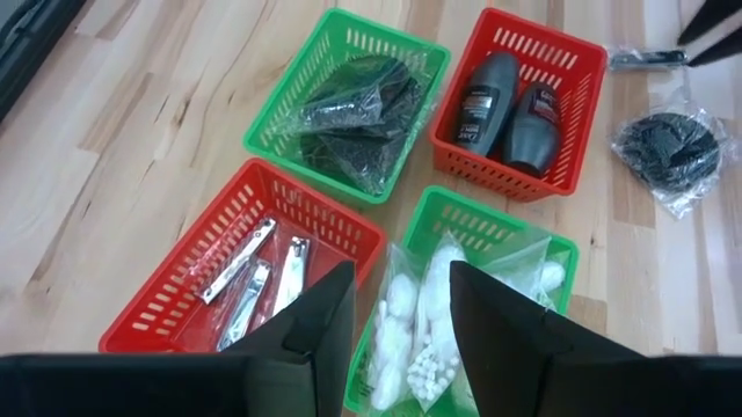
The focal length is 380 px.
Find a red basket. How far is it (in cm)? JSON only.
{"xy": [562, 61], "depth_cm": 33.9}
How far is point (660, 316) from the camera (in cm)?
29.8
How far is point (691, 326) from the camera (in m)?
0.297
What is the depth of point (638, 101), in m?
0.374
